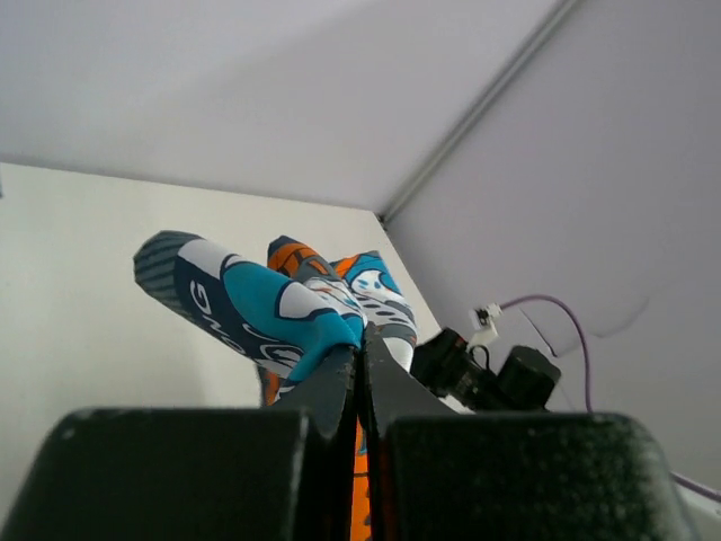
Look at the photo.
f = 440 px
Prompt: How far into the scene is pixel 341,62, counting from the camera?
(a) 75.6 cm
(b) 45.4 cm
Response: (a) 75.6 cm

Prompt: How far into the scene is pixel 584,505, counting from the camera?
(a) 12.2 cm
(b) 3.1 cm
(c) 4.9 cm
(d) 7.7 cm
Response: (b) 3.1 cm

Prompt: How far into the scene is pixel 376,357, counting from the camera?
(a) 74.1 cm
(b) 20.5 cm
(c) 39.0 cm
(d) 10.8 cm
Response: (d) 10.8 cm

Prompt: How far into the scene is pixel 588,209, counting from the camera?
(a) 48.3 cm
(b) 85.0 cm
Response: (b) 85.0 cm

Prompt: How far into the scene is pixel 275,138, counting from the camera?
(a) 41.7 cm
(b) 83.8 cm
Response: (b) 83.8 cm

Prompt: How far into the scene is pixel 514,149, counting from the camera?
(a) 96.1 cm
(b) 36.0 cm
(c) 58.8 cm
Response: (a) 96.1 cm

